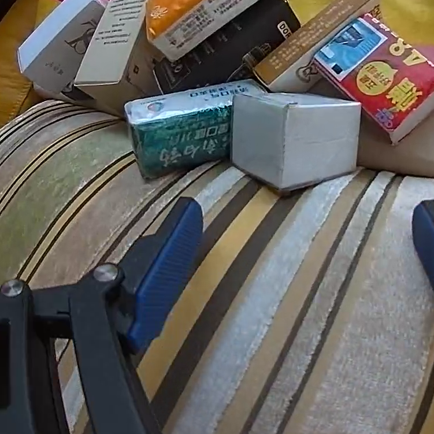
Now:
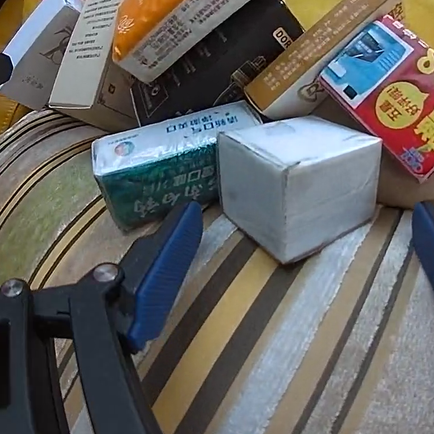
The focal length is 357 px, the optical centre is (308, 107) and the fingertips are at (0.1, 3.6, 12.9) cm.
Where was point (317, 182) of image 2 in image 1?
[312, 125]
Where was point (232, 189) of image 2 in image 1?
[242, 138]
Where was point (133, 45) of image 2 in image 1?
[166, 27]
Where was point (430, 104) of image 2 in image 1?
[399, 77]
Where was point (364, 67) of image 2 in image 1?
[348, 51]
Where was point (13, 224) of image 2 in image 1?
[31, 186]
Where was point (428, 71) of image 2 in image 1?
[397, 53]
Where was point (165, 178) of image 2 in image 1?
[189, 130]
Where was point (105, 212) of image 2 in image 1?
[128, 167]
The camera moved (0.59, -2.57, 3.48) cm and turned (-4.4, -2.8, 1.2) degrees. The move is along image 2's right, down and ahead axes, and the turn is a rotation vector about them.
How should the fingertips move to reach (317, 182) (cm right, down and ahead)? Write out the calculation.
In image 1: (312, 125)
Lens distortion: small
Corrected for the turn = (312, 125) rotated by (4.4, 2.8, -1.2) degrees = (330, 97)
Shift in y = 97 − 182 = -85 px
Pixels from centre = 97 − 107 = -10 px
Depth = (focal length × move down − pixels from centre × move ahead) / shift = (357 × (-2.57) − (-10) × 3.48) / (-85) = (-917.49 − (-34.8)) / (-85) = -882.69 / (-85) = 10.4 cm
Right of the camera = (x − centre x) × depth / focal length = (317 − 308) × 10.4 / 357 = 0.3 cm
Down from the camera = (y − centre y) × depth / focal length = (182 − 107) × 10.4 / 357 = 2.2 cm
From the fingertips = (right, down, depth) − fingertips = (0.3, 2.2, 10.4) − (0.1, 3.6, 12.9) = (0.2, -1.4, -2.5) cm
Is that point where the fingertips would close? no
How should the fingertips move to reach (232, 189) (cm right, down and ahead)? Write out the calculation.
In image 1: (242, 138)
Lens distortion: small
Corrected for the turn = (242, 138) rotated by (4.4, 2.8, -1.2) degrees = (260, 112)
Shift in y = 112 − 189 = -77 px
Pixels from centre = 112 − 107 = 5 px
Depth = (focal length × move down − pixels from centre × move ahead) / shift = (357 × (-2.57) − 5 × 3.48) / (-77) = (-917.49 − 17.4) / (-77) = -934.89 / (-77) = 12.1 cm
Right of the camera ≈ -2.7 cm
Down from the camera ≈ 2.9 cm
From the fingertips = (right, down, depth) − fingertips = (-2.7, 2.9, 12.1) − (0.1, 3.6, 12.9) = (-2.8, -0.7, -0.8) cm
Is that point where the fingertips would close? maybe
